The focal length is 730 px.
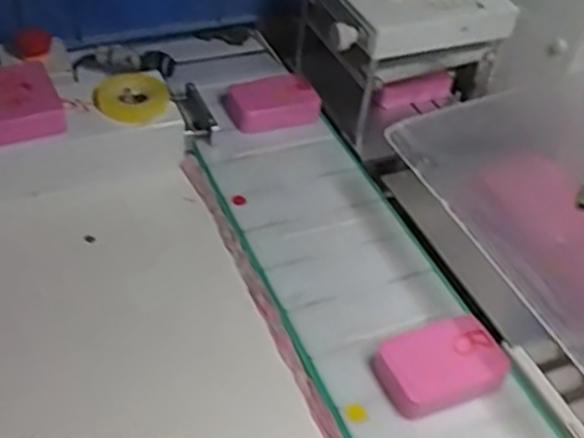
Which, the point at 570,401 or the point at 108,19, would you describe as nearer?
the point at 570,401

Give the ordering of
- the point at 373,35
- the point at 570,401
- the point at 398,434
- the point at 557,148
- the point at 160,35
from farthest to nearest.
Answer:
1. the point at 160,35
2. the point at 557,148
3. the point at 373,35
4. the point at 570,401
5. the point at 398,434

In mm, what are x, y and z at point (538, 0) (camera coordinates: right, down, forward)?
(195, -172, 584)

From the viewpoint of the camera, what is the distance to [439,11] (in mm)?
571

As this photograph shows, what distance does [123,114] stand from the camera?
54.5 centimetres

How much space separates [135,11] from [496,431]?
51.8 cm

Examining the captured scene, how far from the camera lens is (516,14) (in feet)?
1.93

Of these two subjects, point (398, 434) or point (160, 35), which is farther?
point (160, 35)

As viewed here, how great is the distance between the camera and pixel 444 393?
42.7cm

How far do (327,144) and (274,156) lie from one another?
0.152 ft

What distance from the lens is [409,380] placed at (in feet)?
1.40

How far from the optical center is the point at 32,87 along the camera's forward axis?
1.756ft

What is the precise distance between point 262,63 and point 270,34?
3.43 inches

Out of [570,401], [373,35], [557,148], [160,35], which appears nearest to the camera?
[570,401]

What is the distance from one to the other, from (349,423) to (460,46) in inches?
12.56

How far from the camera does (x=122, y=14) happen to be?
72.1 centimetres

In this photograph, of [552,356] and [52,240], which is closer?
[552,356]

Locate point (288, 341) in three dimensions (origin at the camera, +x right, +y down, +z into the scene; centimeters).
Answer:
(-0.2, 7.8, 46.7)

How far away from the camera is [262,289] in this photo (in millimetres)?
495

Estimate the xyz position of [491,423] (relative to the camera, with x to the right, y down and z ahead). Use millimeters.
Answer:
(116, 118, 425)

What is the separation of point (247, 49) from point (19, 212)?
30.6 cm

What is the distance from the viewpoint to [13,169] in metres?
0.52

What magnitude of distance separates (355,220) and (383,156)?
0.305 feet
